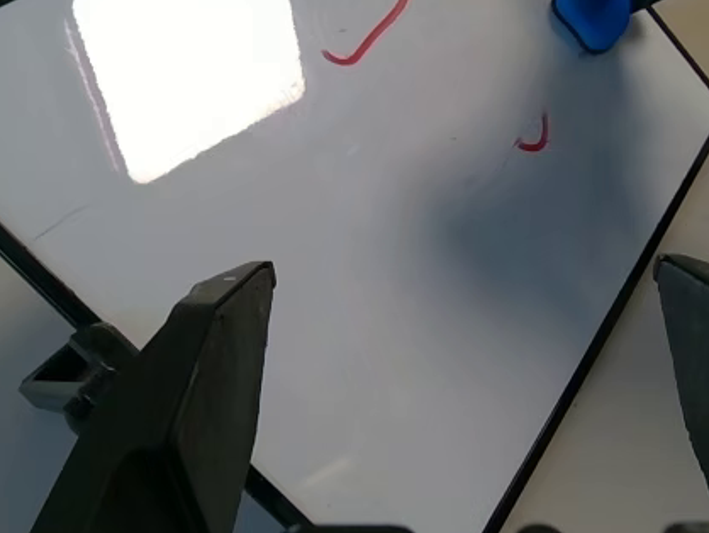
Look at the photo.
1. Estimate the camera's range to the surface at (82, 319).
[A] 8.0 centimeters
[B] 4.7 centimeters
[A] 8.0 centimeters
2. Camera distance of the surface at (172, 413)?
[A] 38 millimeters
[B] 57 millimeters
[B] 57 millimeters
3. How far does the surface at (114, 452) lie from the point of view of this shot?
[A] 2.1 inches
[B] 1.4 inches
[A] 2.1 inches
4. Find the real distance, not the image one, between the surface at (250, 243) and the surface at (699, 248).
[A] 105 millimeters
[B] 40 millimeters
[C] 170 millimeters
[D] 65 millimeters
[A] 105 millimeters
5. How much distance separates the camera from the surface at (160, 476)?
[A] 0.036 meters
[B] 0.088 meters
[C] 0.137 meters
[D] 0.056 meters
[D] 0.056 meters
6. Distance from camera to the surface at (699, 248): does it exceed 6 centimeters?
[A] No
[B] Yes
[B] Yes
